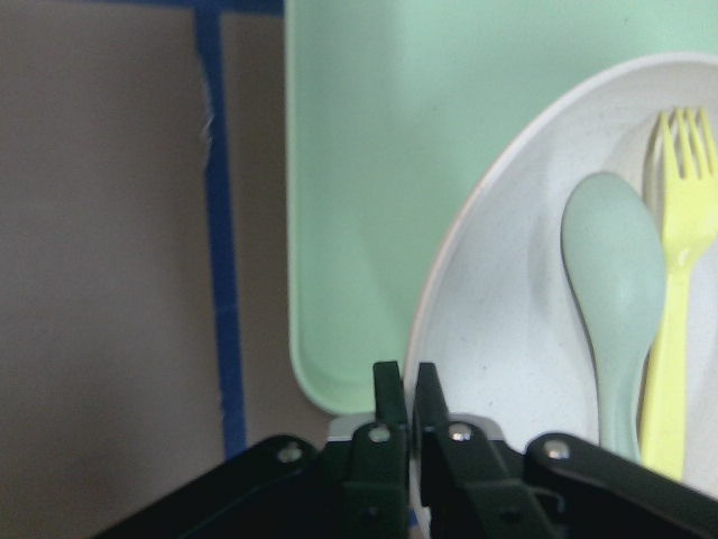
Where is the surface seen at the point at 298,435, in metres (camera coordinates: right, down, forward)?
(-0.032, 0.078, 0.245)

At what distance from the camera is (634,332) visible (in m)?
0.188

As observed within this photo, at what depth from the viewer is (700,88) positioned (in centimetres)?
17.6

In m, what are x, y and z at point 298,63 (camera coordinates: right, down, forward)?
(-0.029, -0.085, 0.218)

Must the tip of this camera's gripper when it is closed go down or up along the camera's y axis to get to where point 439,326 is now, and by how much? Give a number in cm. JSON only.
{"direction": "up", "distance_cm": 2.1}

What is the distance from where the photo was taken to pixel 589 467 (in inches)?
3.92

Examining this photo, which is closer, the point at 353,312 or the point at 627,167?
the point at 627,167

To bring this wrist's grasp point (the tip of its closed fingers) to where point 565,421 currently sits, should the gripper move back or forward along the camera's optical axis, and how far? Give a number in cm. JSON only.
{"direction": "forward", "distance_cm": 4.1}

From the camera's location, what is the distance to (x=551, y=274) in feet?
0.606

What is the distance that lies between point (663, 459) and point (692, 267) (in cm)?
7.9

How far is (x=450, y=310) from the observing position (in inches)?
6.50

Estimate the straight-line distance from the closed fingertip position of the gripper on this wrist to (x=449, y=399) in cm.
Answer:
2.0

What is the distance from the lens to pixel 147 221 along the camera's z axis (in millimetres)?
207

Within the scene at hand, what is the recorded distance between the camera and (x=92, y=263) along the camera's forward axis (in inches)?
7.94

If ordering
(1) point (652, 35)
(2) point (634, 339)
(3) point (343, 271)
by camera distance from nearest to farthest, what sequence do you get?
(2) point (634, 339) → (3) point (343, 271) → (1) point (652, 35)

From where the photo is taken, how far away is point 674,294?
0.201m

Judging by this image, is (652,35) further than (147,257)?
Yes

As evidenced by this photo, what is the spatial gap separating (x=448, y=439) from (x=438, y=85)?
17.7cm

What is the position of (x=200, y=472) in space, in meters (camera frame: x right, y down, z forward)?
(-0.074, 0.090, 0.230)

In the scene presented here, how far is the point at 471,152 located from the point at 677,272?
103 millimetres

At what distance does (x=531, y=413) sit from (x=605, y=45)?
7.51 inches

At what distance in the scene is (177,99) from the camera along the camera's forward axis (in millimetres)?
205

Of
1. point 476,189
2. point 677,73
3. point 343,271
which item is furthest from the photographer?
point 343,271

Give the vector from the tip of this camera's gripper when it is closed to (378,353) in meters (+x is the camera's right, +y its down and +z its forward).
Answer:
(-0.006, 0.002, 0.091)

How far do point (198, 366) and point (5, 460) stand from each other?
7.7 cm

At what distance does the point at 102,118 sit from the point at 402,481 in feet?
0.574

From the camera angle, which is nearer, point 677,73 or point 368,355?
point 677,73
